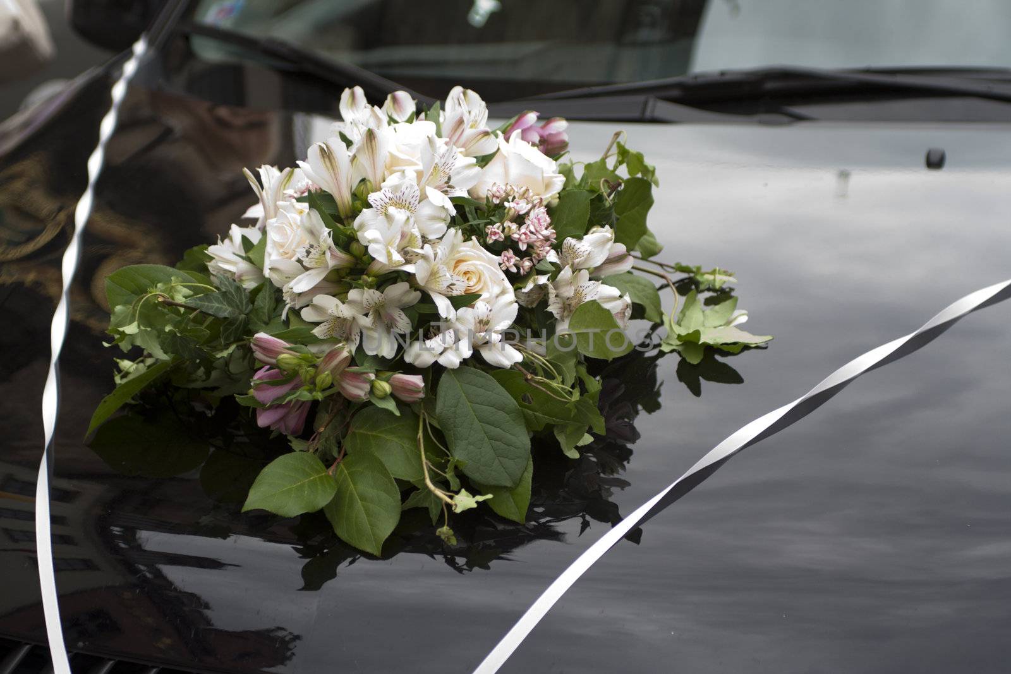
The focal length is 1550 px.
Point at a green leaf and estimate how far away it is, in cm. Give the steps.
Position in the image: (483, 426)
Edges: (452, 370), (514, 486)
Apparent size = √((514 - 452)² + (486 - 370)²) = 132 px
Actual size ≈ 8.6 cm
Depth = focal length · actual size / apparent size = 1550 · 8.6 / 132 = 101.0 cm
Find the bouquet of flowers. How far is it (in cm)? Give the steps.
Position in the image: (417, 309)
Edges: (99, 405), (726, 274)
Apparent size = √((726 - 99)² + (405 - 274)²) = 641 px
Actual size ≈ 42.9 cm
Depth = focal length · actual size / apparent size = 1550 · 42.9 / 641 = 103.7 cm
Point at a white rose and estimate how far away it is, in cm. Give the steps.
Position in the image: (520, 170)
Edges: (483, 168), (564, 176)
Apparent size = √((564 - 483)² + (176 - 168)²) = 81 px
Actual size ≈ 5.8 cm
Depth = focal length · actual size / apparent size = 1550 · 5.8 / 81 = 111.0 cm
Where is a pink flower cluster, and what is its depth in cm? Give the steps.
Position in the image: (325, 373)
Edges: (254, 383), (424, 385)
Apparent size = √((424 - 254)² + (385 - 383)²) = 170 px
Actual size ≈ 11.0 cm
Depth = focal length · actual size / apparent size = 1550 · 11.0 / 170 = 100.3 cm
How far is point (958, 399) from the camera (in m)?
1.09
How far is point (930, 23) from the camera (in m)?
1.51
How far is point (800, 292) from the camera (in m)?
1.23
